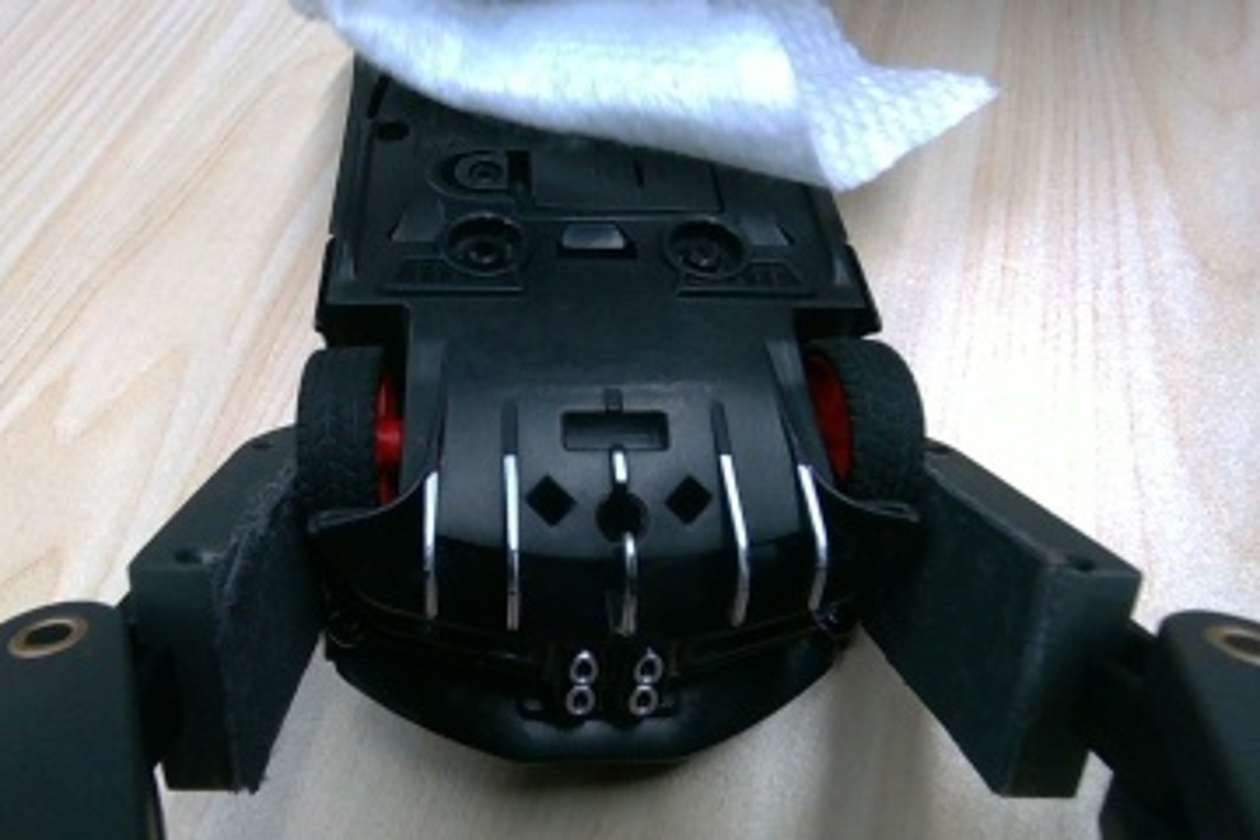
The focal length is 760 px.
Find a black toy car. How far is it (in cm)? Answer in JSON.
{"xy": [610, 449], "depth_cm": 7.2}
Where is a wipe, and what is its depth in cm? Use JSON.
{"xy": [729, 82], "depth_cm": 9.1}
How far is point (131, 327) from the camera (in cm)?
15.2
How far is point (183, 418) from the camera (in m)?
0.139
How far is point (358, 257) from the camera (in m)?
0.085
